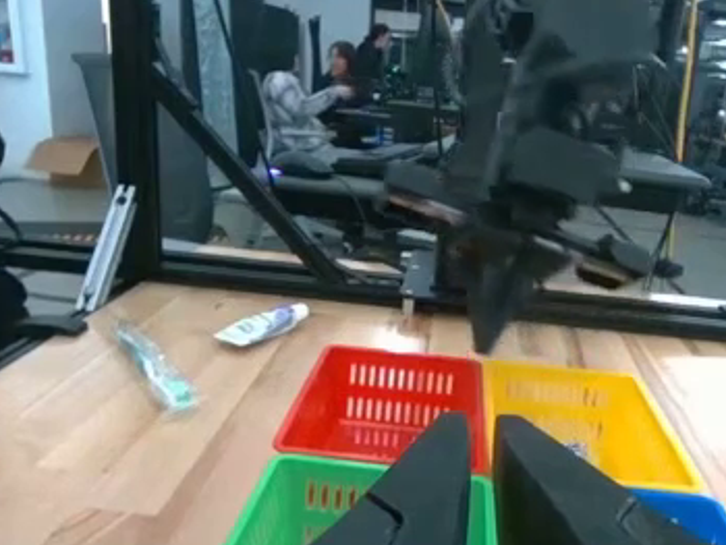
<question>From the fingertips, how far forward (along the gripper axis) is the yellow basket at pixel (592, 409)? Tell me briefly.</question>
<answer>About 34.0 centimeters.</answer>
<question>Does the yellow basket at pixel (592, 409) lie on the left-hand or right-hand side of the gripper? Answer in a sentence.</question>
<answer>The answer is right.</answer>
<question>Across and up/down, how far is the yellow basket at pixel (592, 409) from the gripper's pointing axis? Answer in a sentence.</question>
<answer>It's 10.7 centimeters right and 17.3 centimeters down in the gripper's frame.</answer>
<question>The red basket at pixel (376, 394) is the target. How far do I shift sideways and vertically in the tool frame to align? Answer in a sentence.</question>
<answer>To line the gripper up with the red basket at pixel (376, 394) in its own frame, it should move 5.0 centimeters left and 16.3 centimeters down.</answer>
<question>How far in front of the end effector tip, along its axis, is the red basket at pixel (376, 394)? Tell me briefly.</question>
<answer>34.4 centimeters.</answer>
